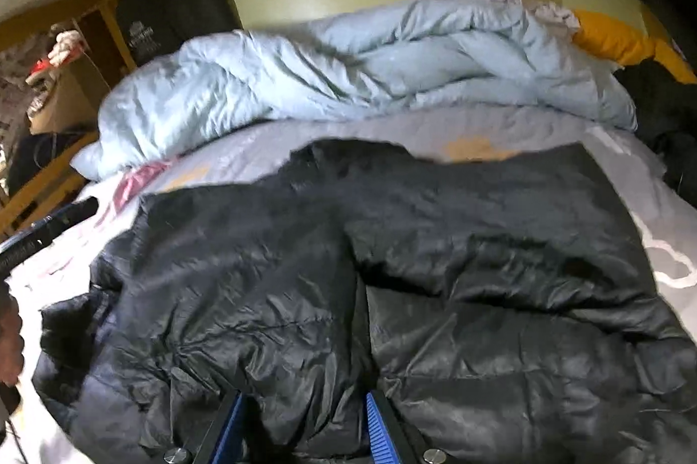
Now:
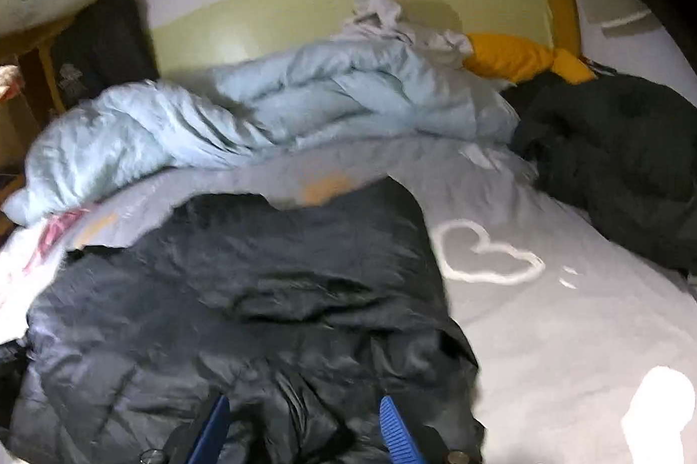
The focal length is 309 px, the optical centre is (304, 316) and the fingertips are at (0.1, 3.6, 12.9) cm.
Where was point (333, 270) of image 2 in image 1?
[565, 247]
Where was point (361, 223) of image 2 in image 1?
[577, 194]
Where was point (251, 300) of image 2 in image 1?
[467, 273]
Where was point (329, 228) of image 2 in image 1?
[537, 193]
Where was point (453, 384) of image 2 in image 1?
[696, 406]
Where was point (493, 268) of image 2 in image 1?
[663, 269]
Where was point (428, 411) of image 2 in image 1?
[683, 439]
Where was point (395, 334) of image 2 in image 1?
[647, 342]
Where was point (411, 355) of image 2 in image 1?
[671, 370]
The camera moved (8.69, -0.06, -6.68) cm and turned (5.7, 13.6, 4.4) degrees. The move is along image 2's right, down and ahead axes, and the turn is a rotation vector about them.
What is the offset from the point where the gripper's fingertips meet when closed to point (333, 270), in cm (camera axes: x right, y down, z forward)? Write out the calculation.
Match in image 1: (565, 247)
Lens distortion: too large to triangulate
Estimated depth ≈ 22.1 cm
Right of the camera = (x − centre x) × depth / focal length = (333 − 304) × 22.1 / 309 = 2.1 cm
Down from the camera = (y − centre y) × depth / focal length = (270 − 316) × 22.1 / 309 = -3.3 cm
Offset = (right, down, depth) − fingertips = (2.1, -3.3, 22.1) − (0.1, 3.6, 12.9) = (2.0, -6.9, 9.2) cm
Between the fingers? no
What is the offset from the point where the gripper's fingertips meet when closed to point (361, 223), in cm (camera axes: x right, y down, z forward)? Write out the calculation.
Match in image 1: (577, 194)
Lens distortion: too large to triangulate
Estimated depth ≈ 24.2 cm
Right of the camera ≈ 4.6 cm
Down from the camera ≈ -7.7 cm
Offset = (right, down, depth) − fingertips = (4.6, -7.7, 24.2) − (0.1, 3.6, 12.9) = (4.5, -11.3, 11.3) cm
Between the fingers? no
